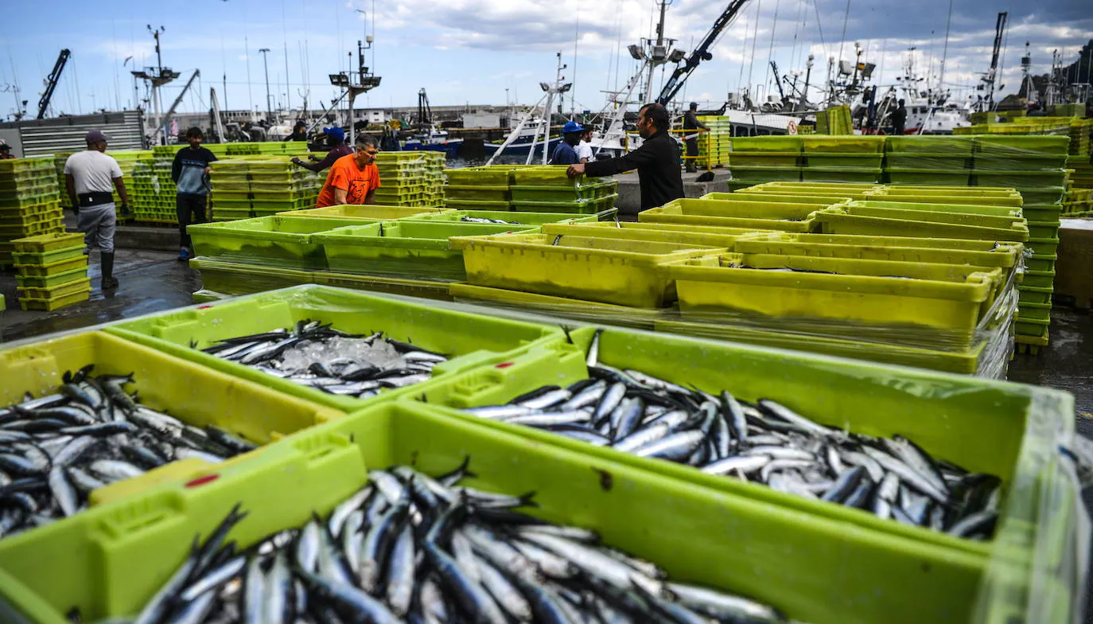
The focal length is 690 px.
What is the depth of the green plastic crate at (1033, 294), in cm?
649.2
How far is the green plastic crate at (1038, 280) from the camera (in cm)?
644.5
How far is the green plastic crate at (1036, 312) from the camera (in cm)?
652.3
